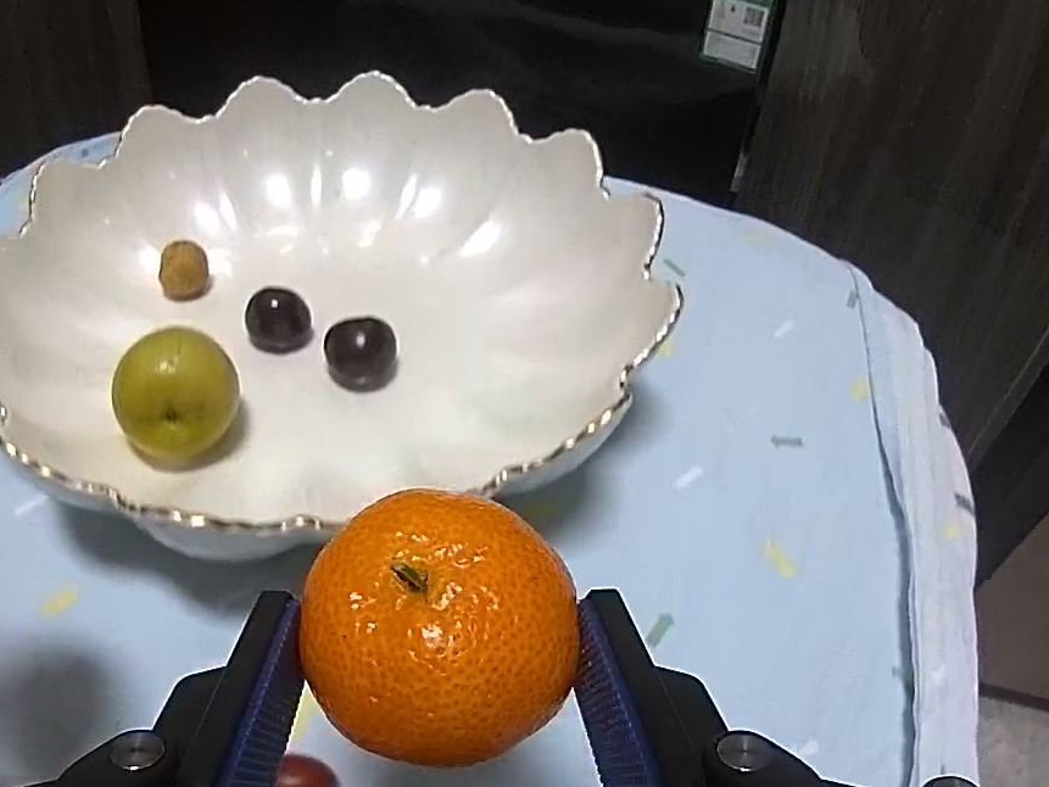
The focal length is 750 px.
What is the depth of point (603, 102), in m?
0.55
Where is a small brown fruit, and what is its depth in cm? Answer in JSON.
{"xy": [184, 271], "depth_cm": 33.0}
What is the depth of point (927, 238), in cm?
50.0
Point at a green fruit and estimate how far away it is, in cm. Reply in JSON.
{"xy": [174, 396], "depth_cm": 25.0}
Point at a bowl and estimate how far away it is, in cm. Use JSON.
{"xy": [489, 225], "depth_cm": 36.1}
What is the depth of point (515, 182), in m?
0.35
